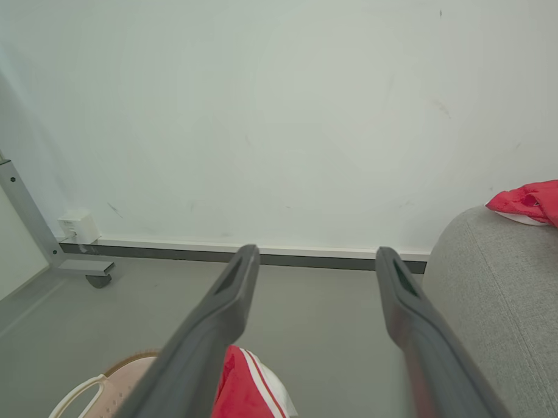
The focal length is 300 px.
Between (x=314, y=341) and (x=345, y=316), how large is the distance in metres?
0.10

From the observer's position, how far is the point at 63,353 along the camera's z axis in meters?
0.72

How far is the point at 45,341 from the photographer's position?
0.76 metres

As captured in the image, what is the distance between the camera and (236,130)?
2.422ft

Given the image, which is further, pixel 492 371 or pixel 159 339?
pixel 159 339

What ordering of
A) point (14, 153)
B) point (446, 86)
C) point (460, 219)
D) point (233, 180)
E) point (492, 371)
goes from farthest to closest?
point (14, 153), point (233, 180), point (446, 86), point (460, 219), point (492, 371)

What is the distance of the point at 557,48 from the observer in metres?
0.47

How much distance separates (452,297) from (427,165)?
382 mm

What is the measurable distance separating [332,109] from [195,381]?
651mm

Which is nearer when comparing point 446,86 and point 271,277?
point 446,86

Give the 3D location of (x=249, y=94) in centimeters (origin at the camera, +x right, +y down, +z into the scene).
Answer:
(-6.3, -25.1, 68.8)

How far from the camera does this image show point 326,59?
61.0 centimetres

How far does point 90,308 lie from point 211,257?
34.1 cm

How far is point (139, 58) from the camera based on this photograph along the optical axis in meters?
0.73

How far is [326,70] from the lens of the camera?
0.62 meters

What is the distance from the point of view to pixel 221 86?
2.296 ft

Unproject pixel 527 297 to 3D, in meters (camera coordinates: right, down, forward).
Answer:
(0.240, 0.085, 0.249)

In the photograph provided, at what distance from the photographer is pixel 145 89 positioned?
2.490 ft

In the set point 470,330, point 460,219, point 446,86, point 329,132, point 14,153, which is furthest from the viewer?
point 14,153

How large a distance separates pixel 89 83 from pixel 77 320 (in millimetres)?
600

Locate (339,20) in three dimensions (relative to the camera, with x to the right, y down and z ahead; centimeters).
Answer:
(11.4, -35.5, 57.2)

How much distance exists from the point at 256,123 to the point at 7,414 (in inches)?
31.26

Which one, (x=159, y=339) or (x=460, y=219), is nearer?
(x=460, y=219)
